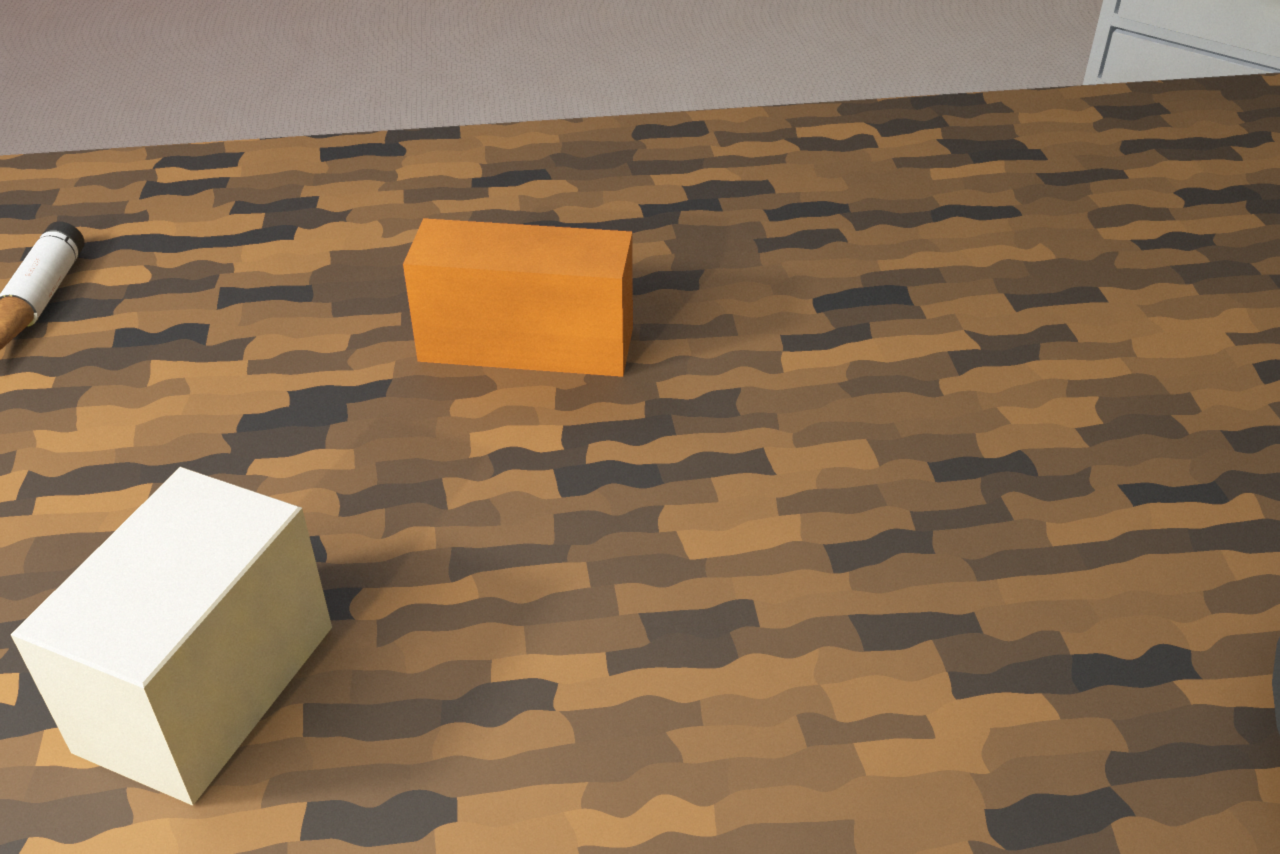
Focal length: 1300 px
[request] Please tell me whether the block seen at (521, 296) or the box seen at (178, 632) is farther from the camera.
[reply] The block
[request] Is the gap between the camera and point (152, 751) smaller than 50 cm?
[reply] Yes
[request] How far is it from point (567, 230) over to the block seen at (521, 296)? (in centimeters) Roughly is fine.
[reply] 3 cm
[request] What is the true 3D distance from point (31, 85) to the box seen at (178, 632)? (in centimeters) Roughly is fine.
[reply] 209 cm
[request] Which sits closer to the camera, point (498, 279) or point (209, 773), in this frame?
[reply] Point (209, 773)
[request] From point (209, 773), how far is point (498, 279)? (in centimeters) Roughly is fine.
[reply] 20 cm
